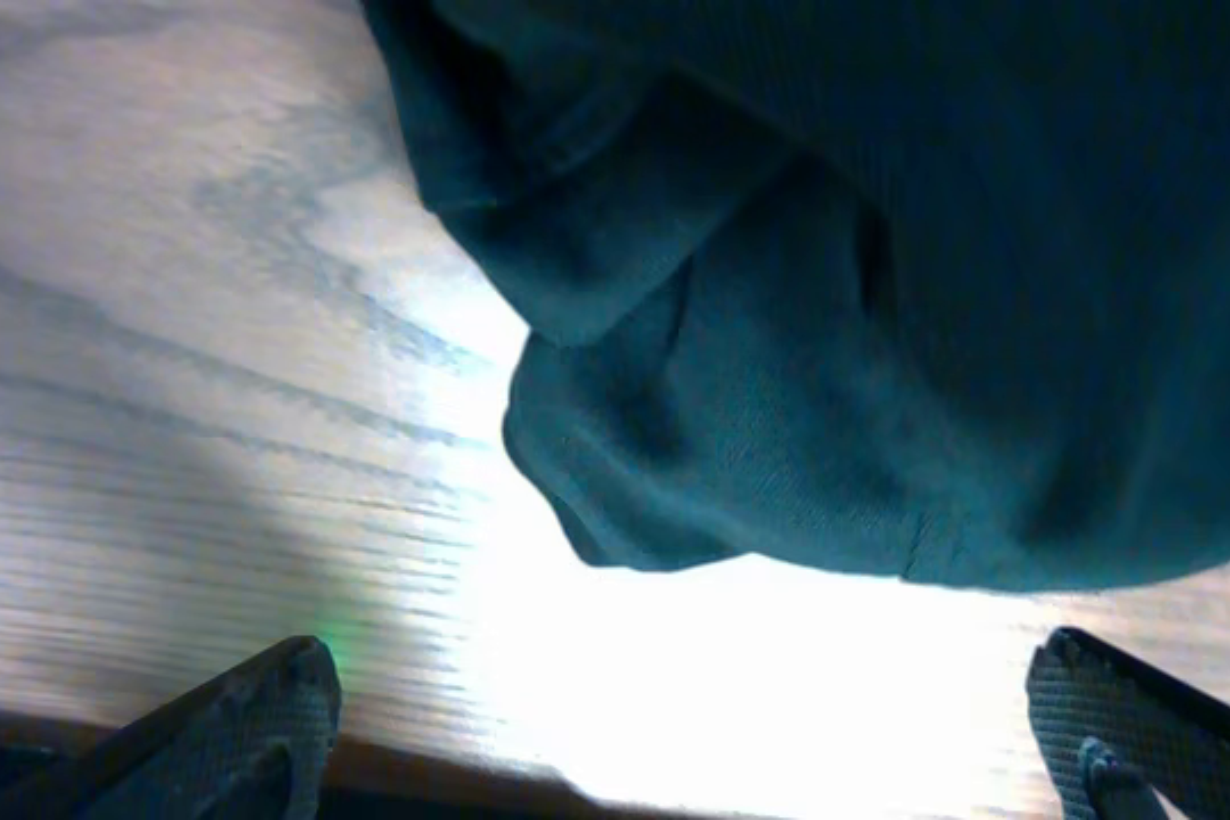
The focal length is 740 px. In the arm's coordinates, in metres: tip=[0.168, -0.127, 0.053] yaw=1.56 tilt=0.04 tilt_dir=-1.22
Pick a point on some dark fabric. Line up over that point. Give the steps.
Dark fabric: at (944, 263)
Spot straight below the gripper: (690, 453)
Offset right in the picture ≈ 0.045 m
Offset up in the picture ≈ 0.037 m
Picture right, in the arm's axes = (cos(yaw), sin(yaw)) = (cos(1.56), sin(1.56)) = (0.011, 1.000)
Picture up, in the arm's axes = (-sin(yaw), cos(yaw)) = (-1.000, 0.011)
Move = offset right × picture right + offset up × picture up = 0.045 × (0.011, 1.000) + 0.037 × (-1.000, 0.011) = (-0.037, 0.045) m
Goal = tip + move = (0.168, -0.127) + (-0.037, 0.045) = (0.131, -0.082) m
Length of the move = √((-0.037)² + 0.045²) = 0.058 m
Lined up before the move (within 0.02 m)? 0.058 ≥ 0.02, so no
